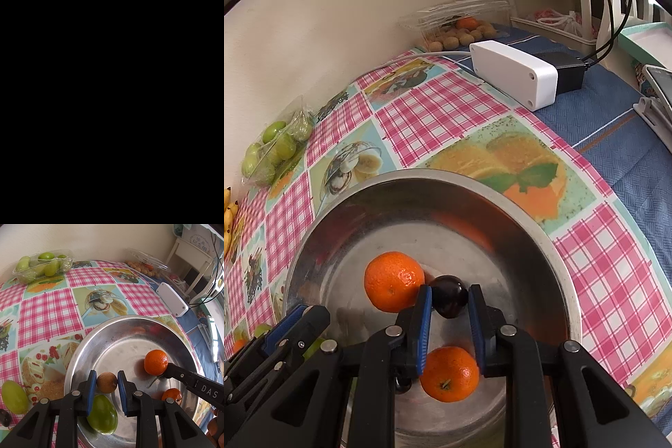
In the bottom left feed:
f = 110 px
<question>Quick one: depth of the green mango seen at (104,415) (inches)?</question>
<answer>3.5 inches</answer>
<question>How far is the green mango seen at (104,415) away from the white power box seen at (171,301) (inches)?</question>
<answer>12.6 inches</answer>
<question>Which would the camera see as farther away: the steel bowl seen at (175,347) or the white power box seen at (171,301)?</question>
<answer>The white power box</answer>
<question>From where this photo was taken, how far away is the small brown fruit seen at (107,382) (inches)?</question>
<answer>4.1 inches</answer>
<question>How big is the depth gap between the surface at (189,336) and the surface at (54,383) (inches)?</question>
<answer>5.1 inches</answer>
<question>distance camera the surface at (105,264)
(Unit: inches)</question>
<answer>13.2 inches</answer>
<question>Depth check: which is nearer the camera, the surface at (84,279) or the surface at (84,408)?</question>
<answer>The surface at (84,408)</answer>
